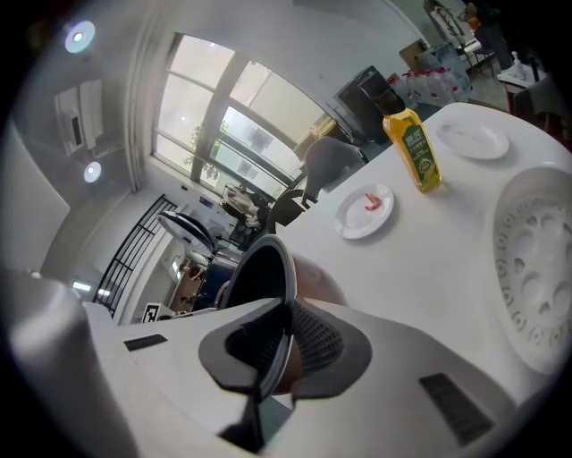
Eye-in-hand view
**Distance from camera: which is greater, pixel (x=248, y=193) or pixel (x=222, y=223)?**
pixel (x=222, y=223)

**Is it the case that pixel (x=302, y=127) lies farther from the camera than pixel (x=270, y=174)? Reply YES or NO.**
NO

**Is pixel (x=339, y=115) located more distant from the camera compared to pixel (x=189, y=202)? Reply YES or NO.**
NO

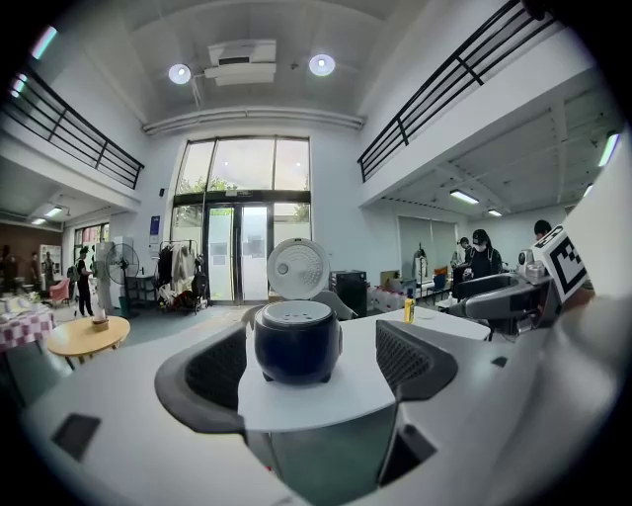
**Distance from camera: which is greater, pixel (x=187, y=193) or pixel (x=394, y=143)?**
pixel (x=187, y=193)

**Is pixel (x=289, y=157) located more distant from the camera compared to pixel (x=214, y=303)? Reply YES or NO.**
YES

